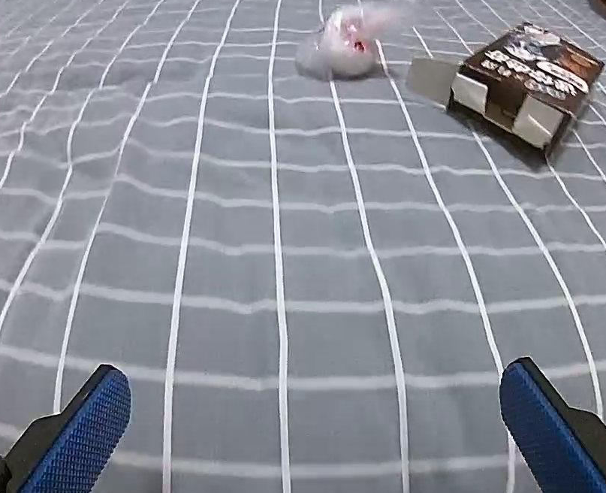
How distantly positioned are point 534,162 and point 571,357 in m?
0.161

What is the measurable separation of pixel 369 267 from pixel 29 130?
27.0 centimetres

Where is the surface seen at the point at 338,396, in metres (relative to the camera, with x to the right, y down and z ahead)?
(0.014, 0.062, 0.183)

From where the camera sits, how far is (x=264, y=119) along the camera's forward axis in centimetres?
31.3

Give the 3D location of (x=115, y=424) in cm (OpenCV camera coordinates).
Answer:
(-4.7, 4.4, 10.3)

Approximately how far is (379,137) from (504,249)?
11.8 cm

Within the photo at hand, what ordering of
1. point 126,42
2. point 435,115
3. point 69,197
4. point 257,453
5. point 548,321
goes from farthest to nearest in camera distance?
point 126,42, point 435,115, point 69,197, point 548,321, point 257,453

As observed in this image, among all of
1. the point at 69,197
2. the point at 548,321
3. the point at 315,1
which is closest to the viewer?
the point at 548,321

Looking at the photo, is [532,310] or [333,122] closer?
[532,310]

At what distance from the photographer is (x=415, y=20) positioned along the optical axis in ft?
1.572

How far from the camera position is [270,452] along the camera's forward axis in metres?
0.172

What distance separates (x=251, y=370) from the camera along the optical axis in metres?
0.188

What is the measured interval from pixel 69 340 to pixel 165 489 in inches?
3.04

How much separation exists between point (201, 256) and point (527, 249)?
174 millimetres

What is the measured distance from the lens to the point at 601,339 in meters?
0.193

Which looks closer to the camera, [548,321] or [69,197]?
[548,321]

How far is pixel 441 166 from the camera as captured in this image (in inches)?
11.35

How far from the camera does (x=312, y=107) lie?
325 millimetres

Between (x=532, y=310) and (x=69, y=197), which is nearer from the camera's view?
(x=532, y=310)

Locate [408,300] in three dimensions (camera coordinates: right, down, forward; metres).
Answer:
(0.050, 0.025, 0.212)

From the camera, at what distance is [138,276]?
0.210 m

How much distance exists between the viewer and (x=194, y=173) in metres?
0.268

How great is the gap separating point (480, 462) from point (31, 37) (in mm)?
593
